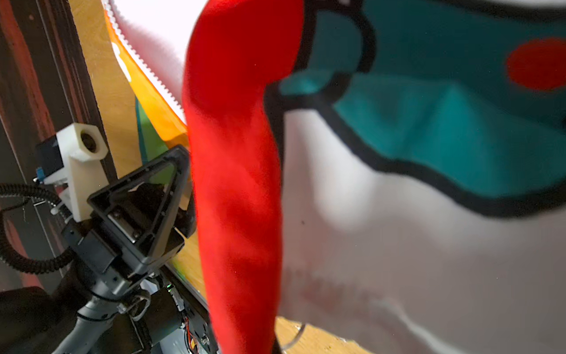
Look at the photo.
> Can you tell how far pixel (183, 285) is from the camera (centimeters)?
46.2 cm
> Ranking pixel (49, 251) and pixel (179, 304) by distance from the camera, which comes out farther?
pixel (49, 251)
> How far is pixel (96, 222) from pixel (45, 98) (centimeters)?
49.1 cm
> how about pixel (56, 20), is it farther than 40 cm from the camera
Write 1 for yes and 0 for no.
1
